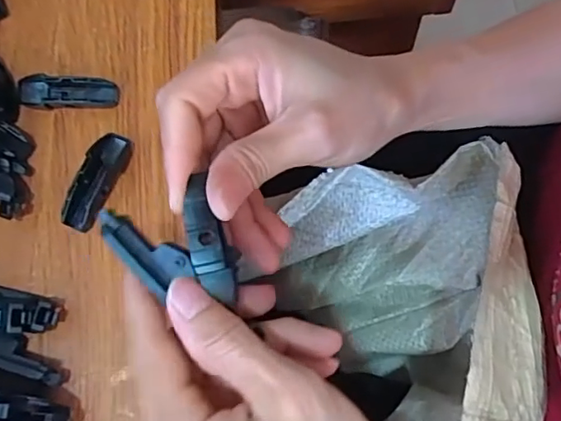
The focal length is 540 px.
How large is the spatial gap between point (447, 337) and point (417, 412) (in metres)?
0.056

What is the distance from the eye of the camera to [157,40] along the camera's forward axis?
0.319m

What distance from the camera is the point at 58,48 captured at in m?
0.319

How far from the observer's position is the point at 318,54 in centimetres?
22.0

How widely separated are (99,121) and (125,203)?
5.1cm

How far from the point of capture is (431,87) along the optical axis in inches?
9.80

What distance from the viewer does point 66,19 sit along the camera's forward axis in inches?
12.80

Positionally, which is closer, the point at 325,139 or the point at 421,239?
the point at 325,139

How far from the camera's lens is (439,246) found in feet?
1.220

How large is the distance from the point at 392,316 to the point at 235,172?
25.6cm

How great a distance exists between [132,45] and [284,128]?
0.154m

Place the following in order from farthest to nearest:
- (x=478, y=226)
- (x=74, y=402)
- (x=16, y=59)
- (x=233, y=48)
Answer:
(x=478, y=226) → (x=16, y=59) → (x=74, y=402) → (x=233, y=48)

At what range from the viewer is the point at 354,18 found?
0.449 metres

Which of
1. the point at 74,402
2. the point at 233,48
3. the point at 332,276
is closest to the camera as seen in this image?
the point at 233,48

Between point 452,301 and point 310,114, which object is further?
point 452,301

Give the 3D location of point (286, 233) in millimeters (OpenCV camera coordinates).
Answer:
(3, 9, 227)

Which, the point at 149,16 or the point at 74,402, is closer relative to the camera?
the point at 74,402

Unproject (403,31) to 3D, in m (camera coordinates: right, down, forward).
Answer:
(0.110, -0.159, 0.484)

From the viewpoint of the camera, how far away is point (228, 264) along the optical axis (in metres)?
0.197

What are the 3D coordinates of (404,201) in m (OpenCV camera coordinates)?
(0.077, -0.005, 0.337)

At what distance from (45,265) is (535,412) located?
0.258 meters

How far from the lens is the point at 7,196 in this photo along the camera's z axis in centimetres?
27.2
